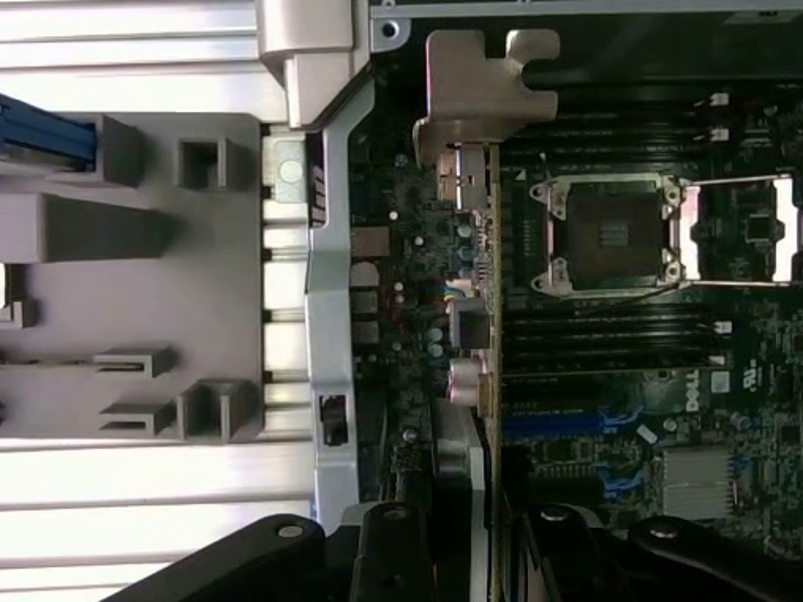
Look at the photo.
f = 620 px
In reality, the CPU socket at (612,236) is 8.2cm wide.
